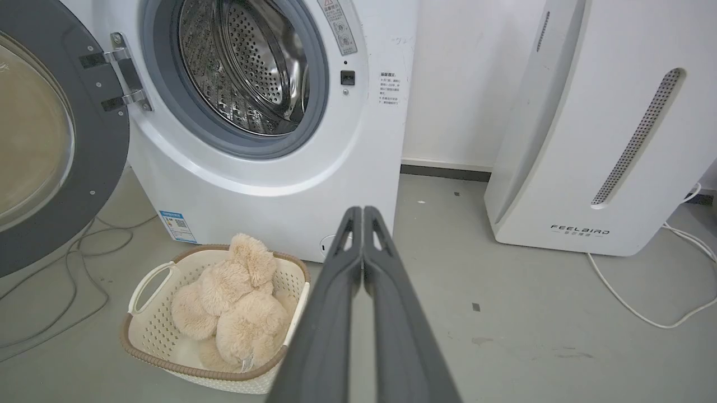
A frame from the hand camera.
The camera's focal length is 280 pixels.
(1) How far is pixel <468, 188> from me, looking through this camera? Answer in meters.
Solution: 1.021 m
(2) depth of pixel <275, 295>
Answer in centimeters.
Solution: 59.1 cm
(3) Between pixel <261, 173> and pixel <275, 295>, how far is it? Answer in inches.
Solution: 10.4 in
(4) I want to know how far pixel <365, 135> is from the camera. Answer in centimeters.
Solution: 46.9 cm
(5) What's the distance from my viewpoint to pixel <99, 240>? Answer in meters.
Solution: 0.823 m
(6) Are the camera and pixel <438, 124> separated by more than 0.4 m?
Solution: Yep
